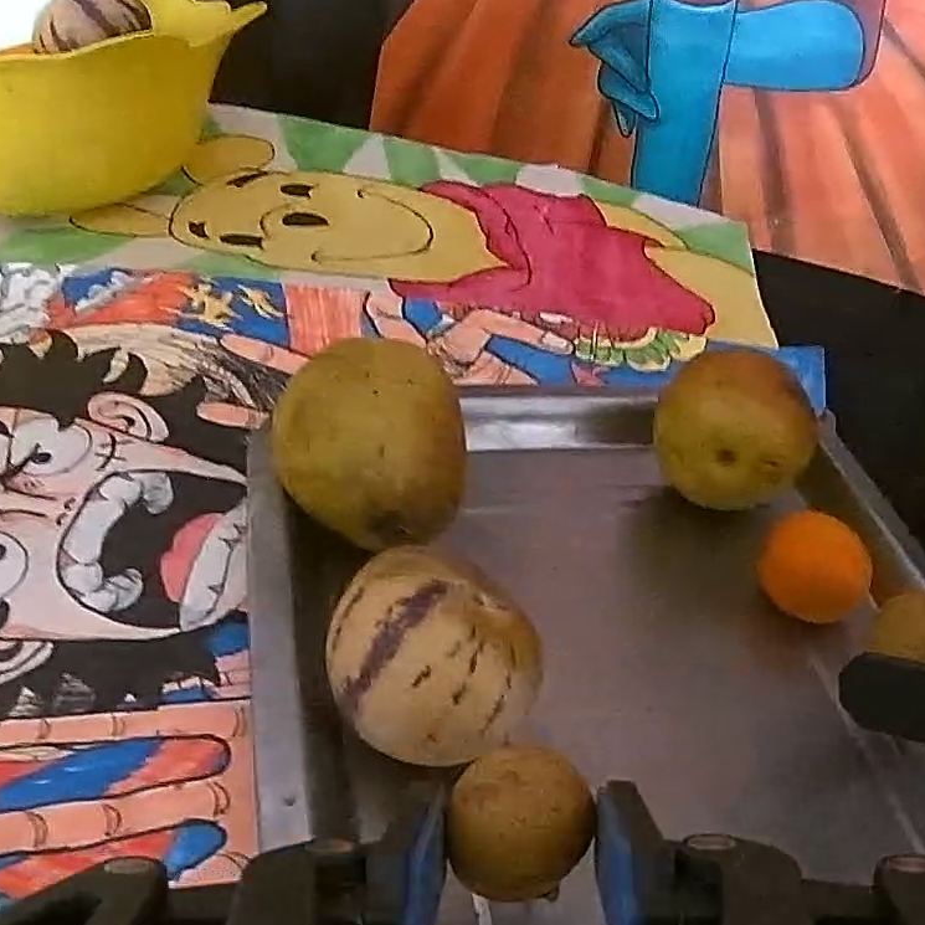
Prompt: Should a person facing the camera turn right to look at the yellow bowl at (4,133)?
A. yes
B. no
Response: A

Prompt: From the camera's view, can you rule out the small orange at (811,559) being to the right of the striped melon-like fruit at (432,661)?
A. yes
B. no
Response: B

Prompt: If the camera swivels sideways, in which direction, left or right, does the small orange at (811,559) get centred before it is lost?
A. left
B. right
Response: B

